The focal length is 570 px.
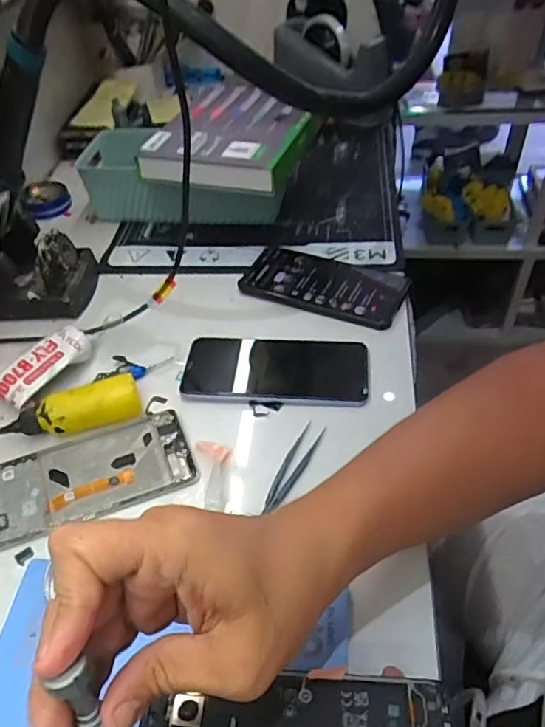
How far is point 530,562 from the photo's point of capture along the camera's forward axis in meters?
0.55

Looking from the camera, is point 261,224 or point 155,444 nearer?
point 155,444

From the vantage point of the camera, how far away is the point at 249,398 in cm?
48.7

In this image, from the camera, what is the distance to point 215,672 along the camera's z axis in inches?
8.40

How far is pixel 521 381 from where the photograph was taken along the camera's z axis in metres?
0.37

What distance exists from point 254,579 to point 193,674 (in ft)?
0.15

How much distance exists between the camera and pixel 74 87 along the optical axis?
0.99 meters

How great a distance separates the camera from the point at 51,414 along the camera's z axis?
0.46 m

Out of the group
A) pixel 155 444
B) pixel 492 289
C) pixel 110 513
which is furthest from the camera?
pixel 492 289

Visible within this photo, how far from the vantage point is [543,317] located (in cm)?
165.5

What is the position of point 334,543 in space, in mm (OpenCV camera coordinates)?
(29, 84, 256)

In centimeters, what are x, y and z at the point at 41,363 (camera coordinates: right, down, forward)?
(-20.5, 0.1, 50.2)

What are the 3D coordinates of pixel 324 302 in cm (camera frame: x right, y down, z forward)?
(5.2, -5.9, 57.7)

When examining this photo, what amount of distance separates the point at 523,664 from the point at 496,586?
97 mm

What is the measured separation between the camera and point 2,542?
15.69 inches

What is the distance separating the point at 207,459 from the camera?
44.1 centimetres

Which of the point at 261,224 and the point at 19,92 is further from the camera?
the point at 261,224

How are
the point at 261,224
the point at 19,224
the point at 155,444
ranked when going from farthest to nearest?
the point at 261,224
the point at 19,224
the point at 155,444

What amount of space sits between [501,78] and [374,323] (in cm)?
134.3

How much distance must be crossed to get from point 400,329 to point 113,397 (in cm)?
27.4

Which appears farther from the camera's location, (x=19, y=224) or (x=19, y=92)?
(x=19, y=224)

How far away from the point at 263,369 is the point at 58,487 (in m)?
0.20

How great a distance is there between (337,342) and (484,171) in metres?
1.39
